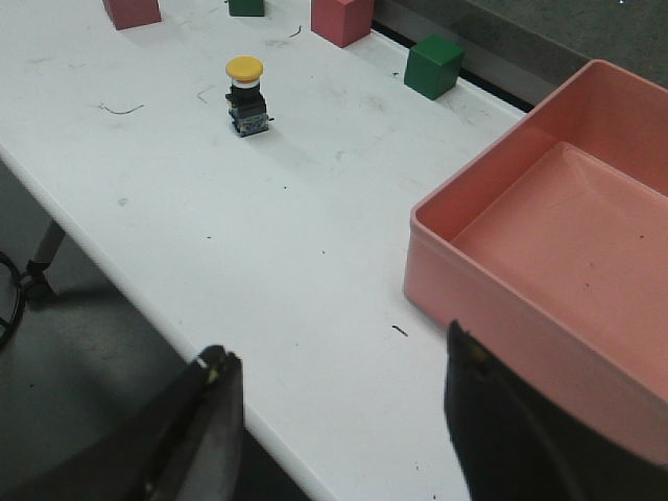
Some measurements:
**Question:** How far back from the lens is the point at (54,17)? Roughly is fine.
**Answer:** 69 cm.

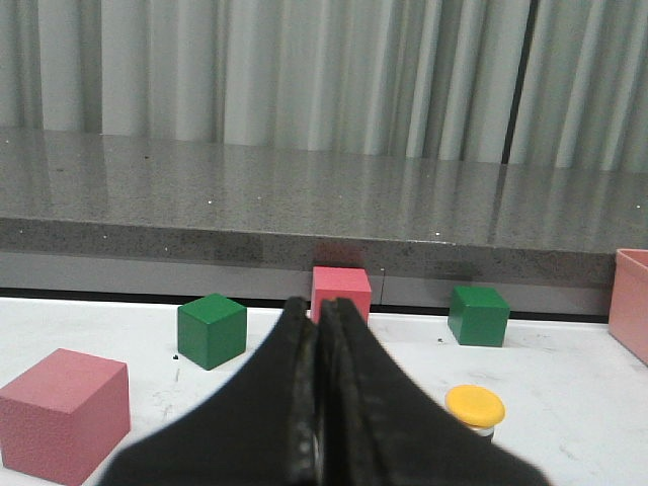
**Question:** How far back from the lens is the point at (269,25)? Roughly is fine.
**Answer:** 102 cm.

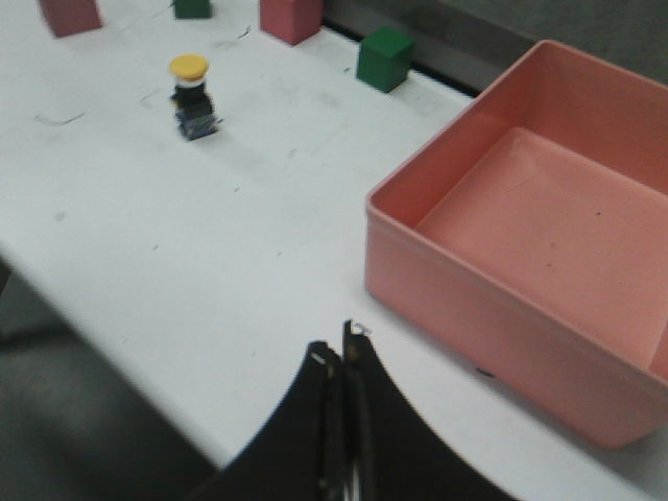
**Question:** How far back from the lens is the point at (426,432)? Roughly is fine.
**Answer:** 8 cm.

